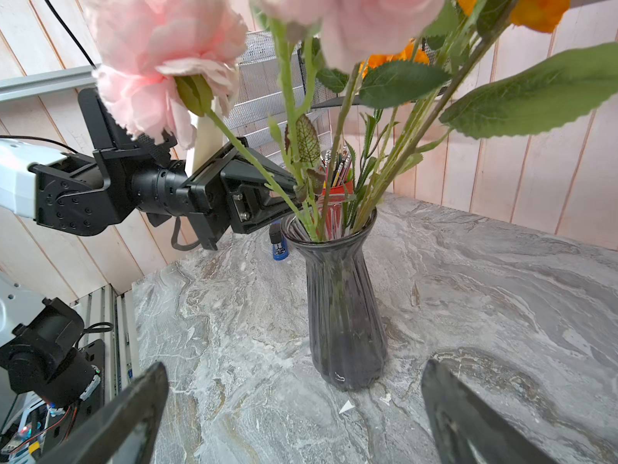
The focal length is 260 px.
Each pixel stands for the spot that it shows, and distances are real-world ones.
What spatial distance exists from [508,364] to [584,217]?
1.023ft

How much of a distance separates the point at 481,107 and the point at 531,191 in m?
0.495

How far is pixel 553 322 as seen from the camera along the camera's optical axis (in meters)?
0.366

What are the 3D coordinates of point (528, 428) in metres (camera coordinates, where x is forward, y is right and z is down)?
(0.279, 0.224, 0.187)

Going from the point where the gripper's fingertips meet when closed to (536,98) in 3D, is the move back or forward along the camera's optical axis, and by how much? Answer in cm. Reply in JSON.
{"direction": "forward", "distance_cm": 3.5}

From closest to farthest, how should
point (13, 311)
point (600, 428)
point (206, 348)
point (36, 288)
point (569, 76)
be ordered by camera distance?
point (569, 76)
point (600, 428)
point (13, 311)
point (206, 348)
point (36, 288)

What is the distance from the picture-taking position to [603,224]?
0.448 meters

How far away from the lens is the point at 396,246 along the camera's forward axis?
1.849 feet

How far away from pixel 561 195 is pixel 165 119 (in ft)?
2.068

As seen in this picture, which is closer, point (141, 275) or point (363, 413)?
point (363, 413)

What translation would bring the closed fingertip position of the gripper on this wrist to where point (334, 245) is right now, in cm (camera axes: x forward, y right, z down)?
(14.4, 2.7, -3.8)

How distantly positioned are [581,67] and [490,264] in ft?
1.343

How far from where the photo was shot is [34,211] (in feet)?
0.775

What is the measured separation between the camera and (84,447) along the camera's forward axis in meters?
0.059

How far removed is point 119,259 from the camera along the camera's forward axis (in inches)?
26.12

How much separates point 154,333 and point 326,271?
1.358ft

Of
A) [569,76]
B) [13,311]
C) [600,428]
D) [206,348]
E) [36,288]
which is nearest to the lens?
[569,76]

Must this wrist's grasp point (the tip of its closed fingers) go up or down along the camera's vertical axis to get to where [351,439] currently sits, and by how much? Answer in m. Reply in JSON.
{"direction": "down", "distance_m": 0.167}

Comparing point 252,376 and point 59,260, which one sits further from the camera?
point 59,260

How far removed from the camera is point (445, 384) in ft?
0.277

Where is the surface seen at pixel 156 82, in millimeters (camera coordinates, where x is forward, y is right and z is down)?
(116, -71, -65)

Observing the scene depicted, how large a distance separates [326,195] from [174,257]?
2.228 feet

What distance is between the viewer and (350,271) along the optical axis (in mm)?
272

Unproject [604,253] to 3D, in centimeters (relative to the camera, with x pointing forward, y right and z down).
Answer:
(44.4, 47.7, 3.2)

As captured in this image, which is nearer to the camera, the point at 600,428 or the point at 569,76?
the point at 569,76

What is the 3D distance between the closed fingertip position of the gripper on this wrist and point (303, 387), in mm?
296

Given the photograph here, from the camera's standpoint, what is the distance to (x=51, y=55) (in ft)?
1.587
